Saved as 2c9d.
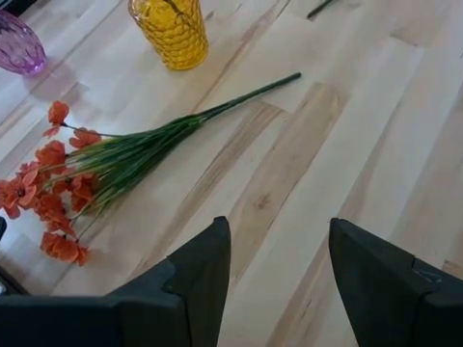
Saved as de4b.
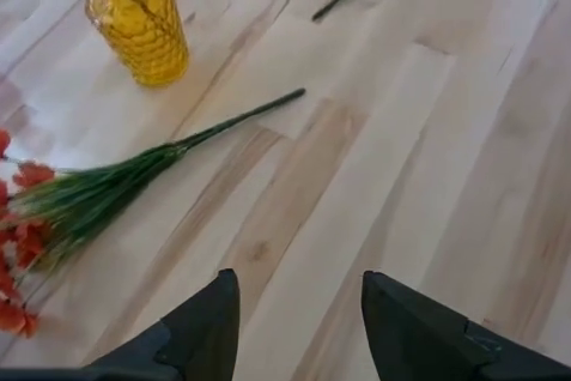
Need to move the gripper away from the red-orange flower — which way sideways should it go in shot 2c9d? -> right
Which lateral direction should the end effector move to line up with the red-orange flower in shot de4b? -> left
